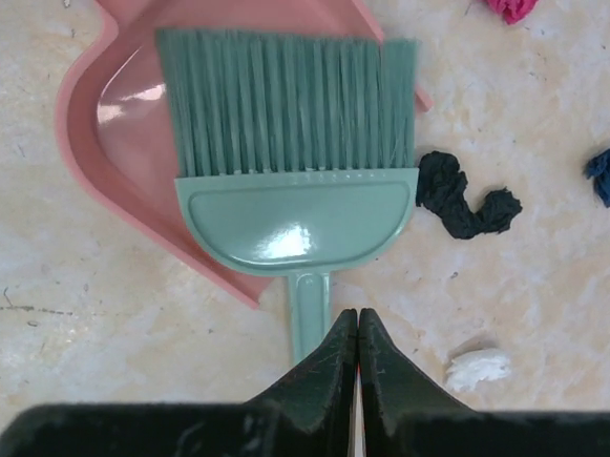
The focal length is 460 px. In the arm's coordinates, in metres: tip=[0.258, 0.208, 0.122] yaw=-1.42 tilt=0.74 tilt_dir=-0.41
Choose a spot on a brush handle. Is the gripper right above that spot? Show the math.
Brush handle: pixel (307, 284)
Spot straight below the gripper: (293, 262)
Gap right in the picture ≈ 0.009 m
Gap up in the picture ≈ -0.015 m
Picture right, in the arm's axes = (cos(yaw), sin(yaw)) = (cos(-1.42), sin(-1.42)) = (0.150, -0.989)
Picture up, in the arm's axes = (-sin(yaw), cos(yaw)) = (0.989, 0.150)
Move = gap right × picture right + gap up × picture up = 0.009 × (0.150, -0.989) + (-0.015) × (0.989, 0.150) = (-0.013, -0.011) m
Goal = tip + move = (0.258, 0.208) + (-0.013, -0.011) = (0.245, 0.197) m
Length of the move = √((-0.013)² + (-0.011)²) = 0.017 m
Lined up (within 0.02 m)? 0.017 < 0.02, so yes
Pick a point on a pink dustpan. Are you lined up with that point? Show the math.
Pink dustpan: pixel (112, 115)
Spot straight below the gripper: (293, 262)
Gap right in the picture ≈ -0.069 m
Gap up in the picture ≈ 0.066 m
Picture right, in the arm's axes = (cos(yaw), sin(yaw)) = (cos(-1.42), sin(-1.42)) = (0.150, -0.989)
Picture up, in the arm's axes = (-sin(yaw), cos(yaw)) = (0.989, 0.150)
Move = gap right × picture right + gap up × picture up = -0.069 × (0.150, -0.989) + 0.066 × (0.989, 0.150) = (0.055, 0.078) m
Goal = tip + move = (0.258, 0.208) + (0.055, 0.078) = (0.313, 0.286) m
Length of the move = √(0.055² + 0.078²) = 0.095 m
Lined up (within 0.02 m)? 0.095 ≥ 0.02, so no
